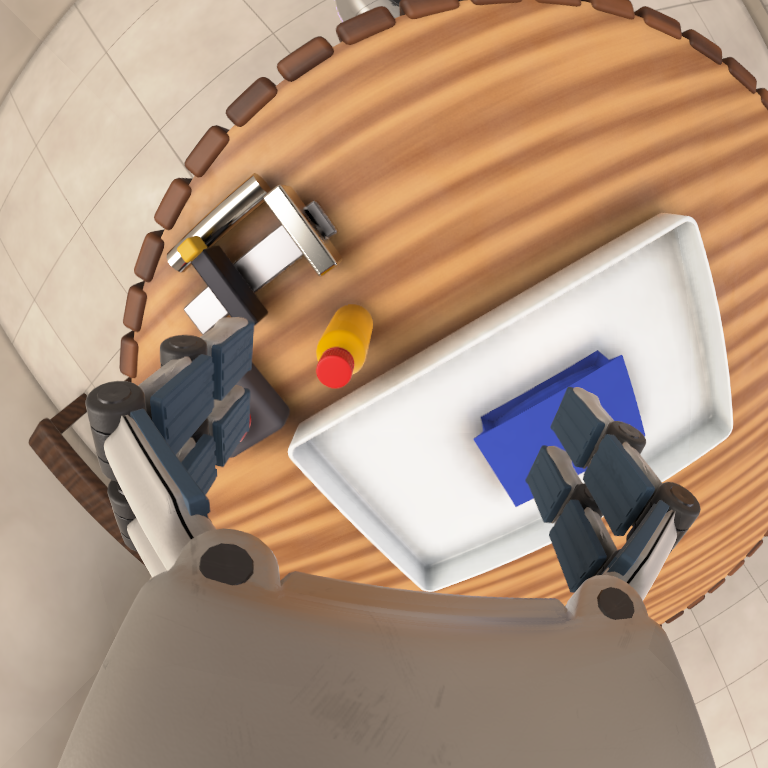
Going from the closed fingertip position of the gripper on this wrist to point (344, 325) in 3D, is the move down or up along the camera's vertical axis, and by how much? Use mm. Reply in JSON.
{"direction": "up", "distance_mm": 56}

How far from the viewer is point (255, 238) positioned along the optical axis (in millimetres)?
348

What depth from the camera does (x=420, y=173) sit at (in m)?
0.317

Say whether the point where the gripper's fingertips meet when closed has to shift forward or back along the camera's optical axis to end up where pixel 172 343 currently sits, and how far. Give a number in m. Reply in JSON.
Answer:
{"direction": "back", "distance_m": 0.046}

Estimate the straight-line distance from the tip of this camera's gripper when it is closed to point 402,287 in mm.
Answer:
239

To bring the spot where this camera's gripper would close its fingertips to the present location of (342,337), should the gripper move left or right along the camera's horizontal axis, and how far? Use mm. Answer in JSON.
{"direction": "left", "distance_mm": 39}

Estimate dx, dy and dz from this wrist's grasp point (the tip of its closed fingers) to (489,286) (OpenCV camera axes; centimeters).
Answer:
(9.4, -10.4, 21.2)

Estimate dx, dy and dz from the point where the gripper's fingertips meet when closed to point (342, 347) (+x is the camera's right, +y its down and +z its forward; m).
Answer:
(-0.039, -0.037, 0.141)

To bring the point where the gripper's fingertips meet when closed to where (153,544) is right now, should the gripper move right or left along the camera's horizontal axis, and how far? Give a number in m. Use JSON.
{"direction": "left", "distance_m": 0.048}

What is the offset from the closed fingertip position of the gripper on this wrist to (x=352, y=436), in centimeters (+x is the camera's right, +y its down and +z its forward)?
(-4.3, 4.9, 28.7)

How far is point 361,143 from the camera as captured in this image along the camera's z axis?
30.6cm

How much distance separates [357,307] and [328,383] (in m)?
0.112

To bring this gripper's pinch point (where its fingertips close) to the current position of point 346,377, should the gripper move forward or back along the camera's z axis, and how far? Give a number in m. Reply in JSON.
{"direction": "forward", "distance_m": 0.127}

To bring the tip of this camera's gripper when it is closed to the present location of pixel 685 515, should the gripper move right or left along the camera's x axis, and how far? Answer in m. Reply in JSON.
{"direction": "right", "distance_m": 0.071}

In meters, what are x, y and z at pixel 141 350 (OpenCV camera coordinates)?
(-0.289, -0.040, 0.404)

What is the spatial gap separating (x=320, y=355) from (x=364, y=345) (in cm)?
3.5

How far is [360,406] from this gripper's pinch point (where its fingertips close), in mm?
220

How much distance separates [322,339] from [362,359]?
35 mm

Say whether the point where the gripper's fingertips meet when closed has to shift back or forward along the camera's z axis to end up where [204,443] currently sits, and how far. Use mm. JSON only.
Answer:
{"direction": "back", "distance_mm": 36}

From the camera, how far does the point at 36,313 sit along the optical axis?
3.792 ft
